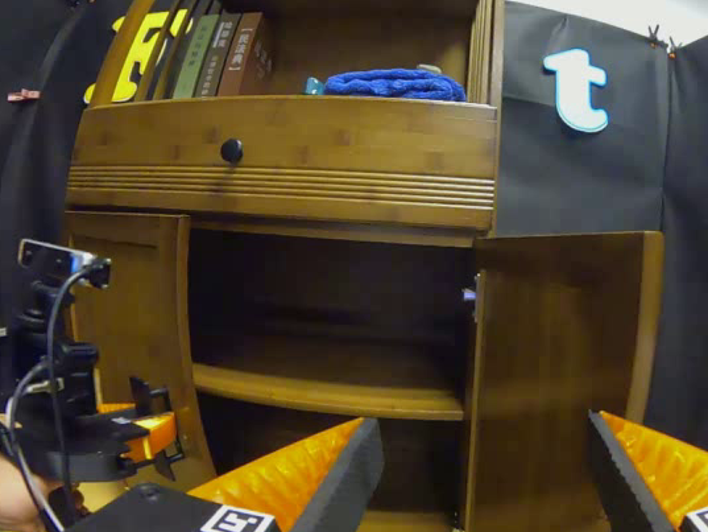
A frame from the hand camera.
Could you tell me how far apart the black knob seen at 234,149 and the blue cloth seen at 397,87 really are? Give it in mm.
135

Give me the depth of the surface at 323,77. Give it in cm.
52.0

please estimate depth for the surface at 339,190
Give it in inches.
10.2

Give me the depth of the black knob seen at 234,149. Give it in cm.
25.7

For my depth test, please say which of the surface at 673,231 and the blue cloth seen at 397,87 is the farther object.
surface at 673,231

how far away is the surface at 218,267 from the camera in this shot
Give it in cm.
52.9

